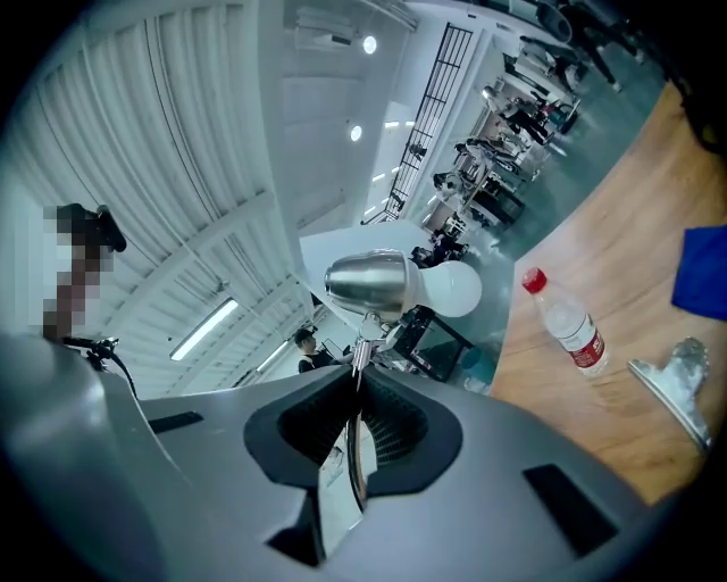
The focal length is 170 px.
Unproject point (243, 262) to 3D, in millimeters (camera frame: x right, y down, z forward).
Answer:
(-1632, -363, 2064)

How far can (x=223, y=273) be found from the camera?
6.085ft

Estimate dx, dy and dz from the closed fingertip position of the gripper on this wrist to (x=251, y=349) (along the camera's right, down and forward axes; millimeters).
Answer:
(-2837, 1509, 3703)

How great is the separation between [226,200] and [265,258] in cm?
114.4

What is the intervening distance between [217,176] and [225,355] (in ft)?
11.31

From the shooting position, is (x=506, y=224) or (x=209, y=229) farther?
(x=506, y=224)

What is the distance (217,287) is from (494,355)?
8.940 ft

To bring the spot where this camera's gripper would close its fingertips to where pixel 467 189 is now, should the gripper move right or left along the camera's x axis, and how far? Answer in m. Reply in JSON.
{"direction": "right", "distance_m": 1.644}

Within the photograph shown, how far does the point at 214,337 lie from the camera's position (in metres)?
2.37

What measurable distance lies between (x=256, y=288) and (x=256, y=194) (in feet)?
5.25

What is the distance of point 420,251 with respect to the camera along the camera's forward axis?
4.47 meters

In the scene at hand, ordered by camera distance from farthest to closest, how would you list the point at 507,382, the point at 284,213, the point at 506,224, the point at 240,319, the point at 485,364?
the point at 240,319 > the point at 506,224 > the point at 284,213 > the point at 485,364 > the point at 507,382

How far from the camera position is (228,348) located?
2.92 metres

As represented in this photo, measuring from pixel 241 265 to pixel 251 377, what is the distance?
3666 millimetres

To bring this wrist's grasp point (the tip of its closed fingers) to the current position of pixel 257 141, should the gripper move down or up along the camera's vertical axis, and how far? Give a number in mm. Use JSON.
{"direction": "up", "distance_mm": 1336}

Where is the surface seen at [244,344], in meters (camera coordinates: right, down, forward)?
(-2.734, 1.310, 3.417)

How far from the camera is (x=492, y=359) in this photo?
1.11 m

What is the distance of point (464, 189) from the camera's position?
2266 mm

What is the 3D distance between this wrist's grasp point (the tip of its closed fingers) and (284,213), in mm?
2173

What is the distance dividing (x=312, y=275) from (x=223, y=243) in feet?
5.73

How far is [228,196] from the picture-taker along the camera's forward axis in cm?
132.5

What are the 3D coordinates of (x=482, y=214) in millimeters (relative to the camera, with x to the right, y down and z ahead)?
(2068, -1288, 2493)

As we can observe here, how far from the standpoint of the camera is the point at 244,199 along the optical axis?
4.937 feet

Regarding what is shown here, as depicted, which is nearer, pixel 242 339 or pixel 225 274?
pixel 225 274

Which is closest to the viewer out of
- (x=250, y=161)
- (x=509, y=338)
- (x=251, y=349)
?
(x=509, y=338)

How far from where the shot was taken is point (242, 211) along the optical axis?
4.920 ft

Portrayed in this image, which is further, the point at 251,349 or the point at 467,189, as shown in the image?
the point at 251,349
